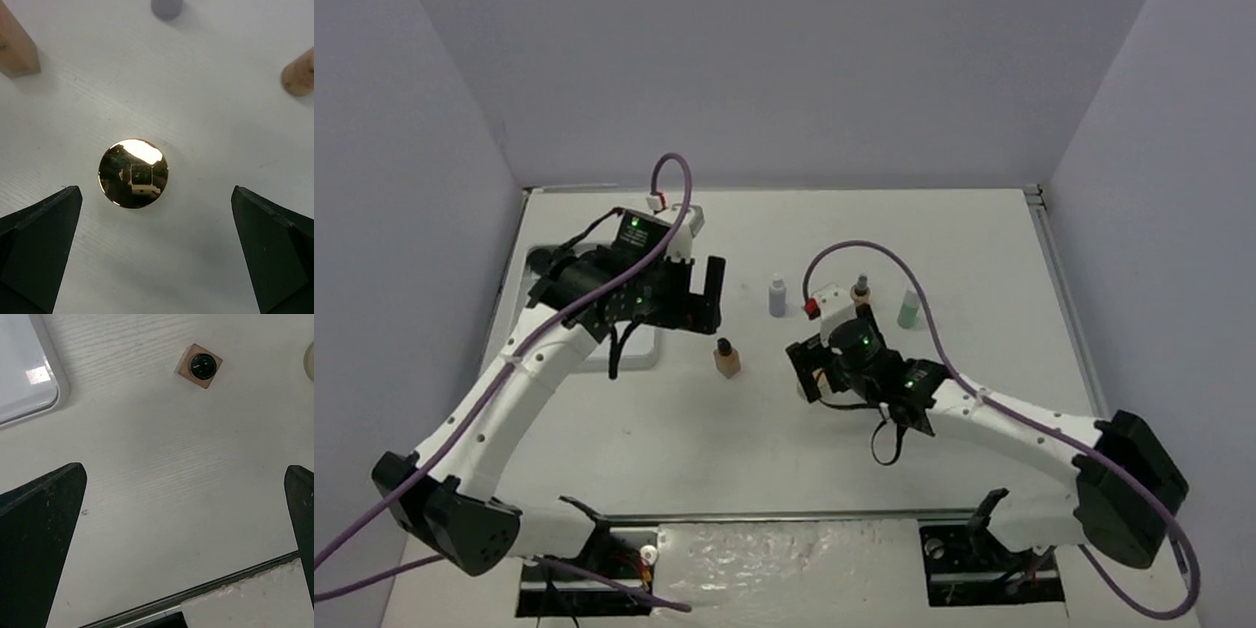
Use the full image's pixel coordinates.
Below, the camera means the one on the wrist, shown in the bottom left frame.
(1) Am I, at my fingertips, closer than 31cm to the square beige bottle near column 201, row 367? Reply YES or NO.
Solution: YES
